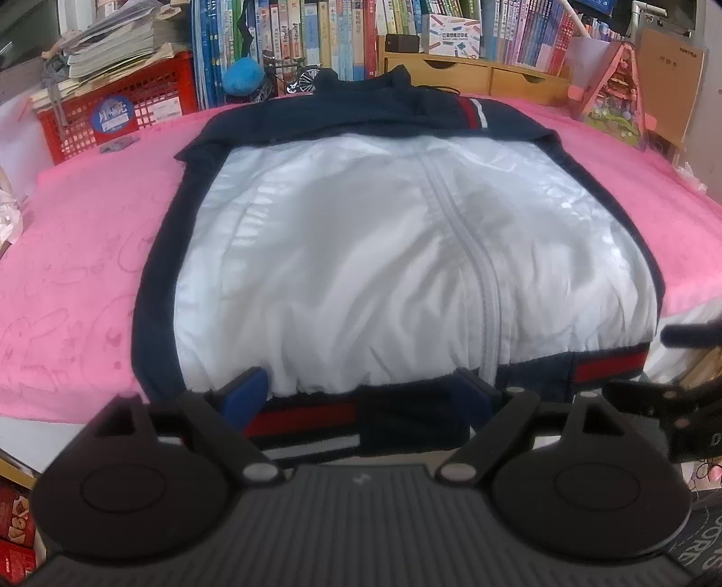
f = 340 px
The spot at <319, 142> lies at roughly 12.5 in from the camera.
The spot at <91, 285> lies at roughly 8.0 in from the camera.
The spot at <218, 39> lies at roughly 17.2 in from the camera.
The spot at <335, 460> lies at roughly 6.8 in from the camera.
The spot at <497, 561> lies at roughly 1.4 in from the camera.
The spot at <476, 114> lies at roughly 16.0 in from the camera.
